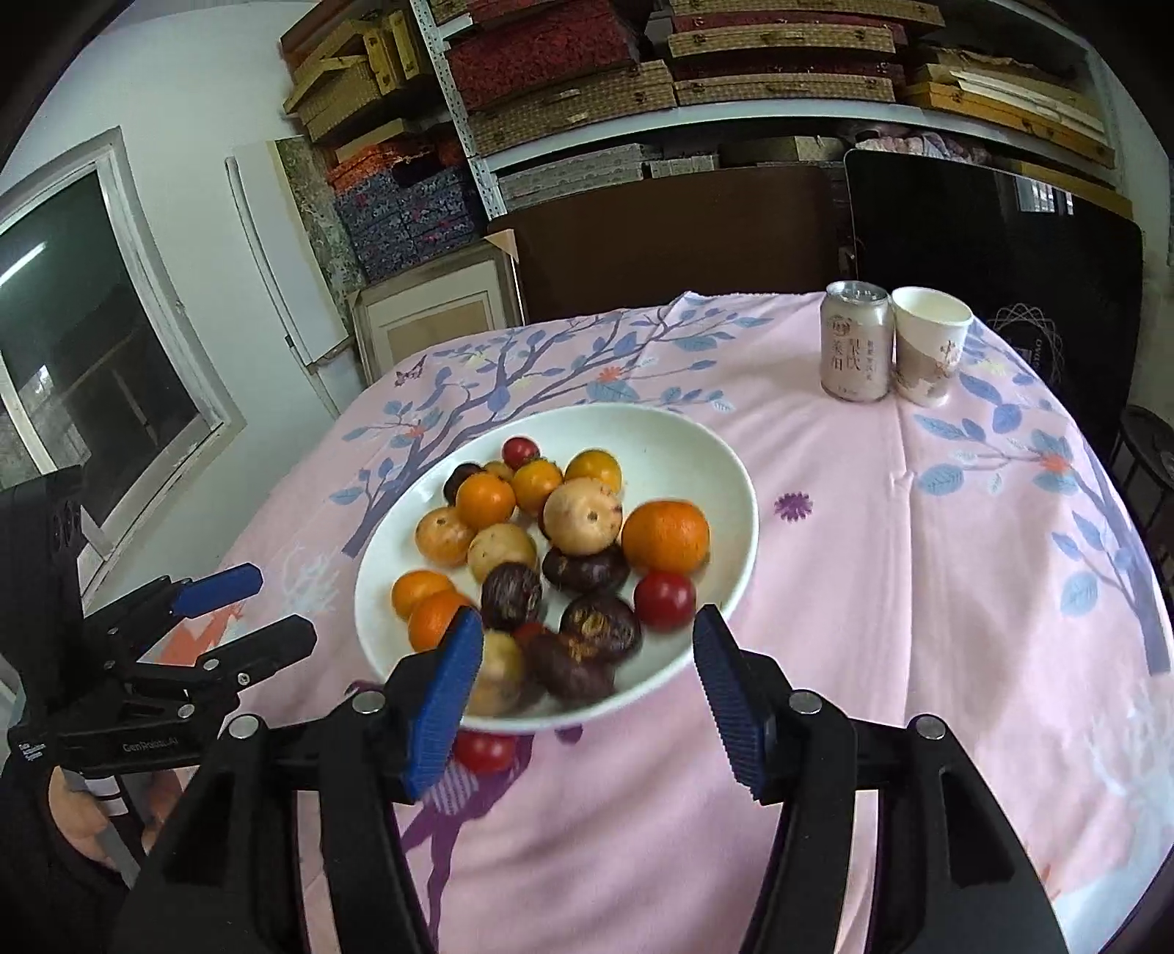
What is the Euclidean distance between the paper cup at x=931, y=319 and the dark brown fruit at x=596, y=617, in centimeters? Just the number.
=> 31.5
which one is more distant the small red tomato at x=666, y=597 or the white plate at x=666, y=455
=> white plate
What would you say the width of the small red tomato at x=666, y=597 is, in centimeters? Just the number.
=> 3.0
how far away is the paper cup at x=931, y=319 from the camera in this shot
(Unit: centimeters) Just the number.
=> 24.4
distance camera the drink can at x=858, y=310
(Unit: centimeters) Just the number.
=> 27.9
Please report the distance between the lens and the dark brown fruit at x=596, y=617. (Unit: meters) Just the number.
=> 0.214
